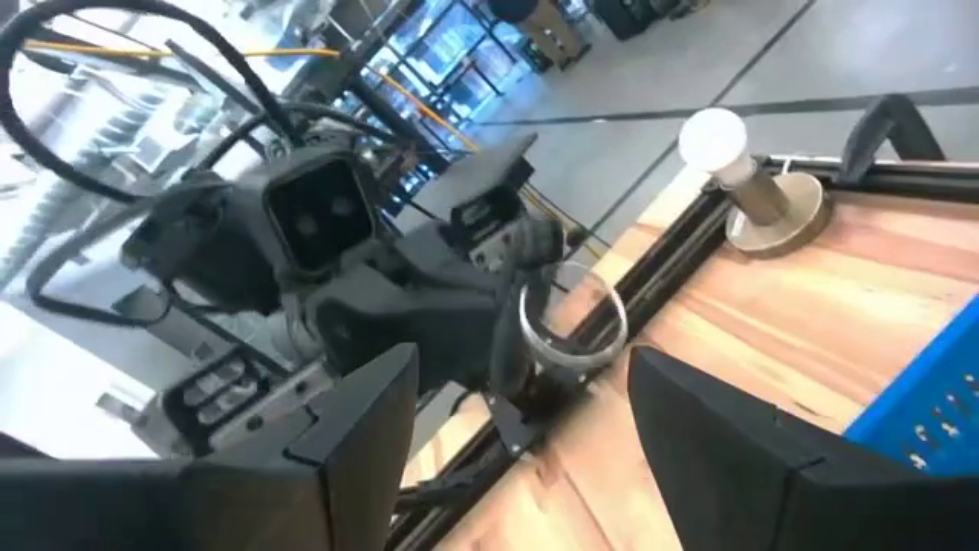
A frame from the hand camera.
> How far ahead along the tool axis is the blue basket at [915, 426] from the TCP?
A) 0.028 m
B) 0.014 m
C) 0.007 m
A
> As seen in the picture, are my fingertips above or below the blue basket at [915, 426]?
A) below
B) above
B
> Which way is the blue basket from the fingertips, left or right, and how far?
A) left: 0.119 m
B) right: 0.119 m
B
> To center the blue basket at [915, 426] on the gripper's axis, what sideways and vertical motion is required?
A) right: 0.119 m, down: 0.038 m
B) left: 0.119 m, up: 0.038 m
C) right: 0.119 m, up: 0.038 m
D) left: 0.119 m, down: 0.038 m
A
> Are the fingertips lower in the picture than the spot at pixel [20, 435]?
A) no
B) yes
A
